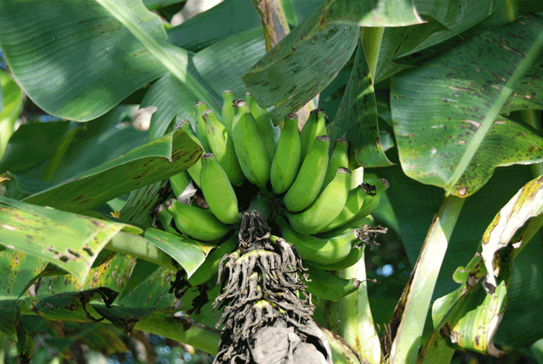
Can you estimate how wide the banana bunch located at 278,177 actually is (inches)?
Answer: 13.3 inches
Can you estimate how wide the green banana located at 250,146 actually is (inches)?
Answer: 1.7 inches
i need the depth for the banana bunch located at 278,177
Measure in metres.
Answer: 0.896 metres
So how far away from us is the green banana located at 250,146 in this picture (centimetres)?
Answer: 89.4 centimetres
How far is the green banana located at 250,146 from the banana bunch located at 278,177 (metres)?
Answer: 0.061 metres
